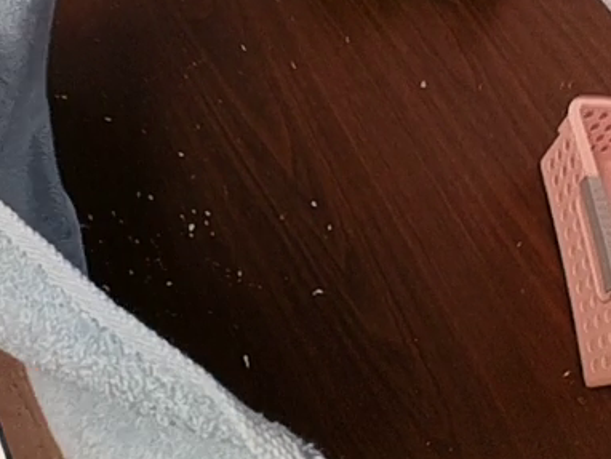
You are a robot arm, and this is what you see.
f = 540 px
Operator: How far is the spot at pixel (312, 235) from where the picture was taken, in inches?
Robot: 15.3 inches
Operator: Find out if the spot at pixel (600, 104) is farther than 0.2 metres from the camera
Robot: Yes
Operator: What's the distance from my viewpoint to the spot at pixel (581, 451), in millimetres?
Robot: 337 millimetres
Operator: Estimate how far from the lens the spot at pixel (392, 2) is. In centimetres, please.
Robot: 48.3 centimetres
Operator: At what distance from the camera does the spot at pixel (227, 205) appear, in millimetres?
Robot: 393 millimetres
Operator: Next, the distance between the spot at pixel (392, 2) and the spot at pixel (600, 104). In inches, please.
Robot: 8.9 inches
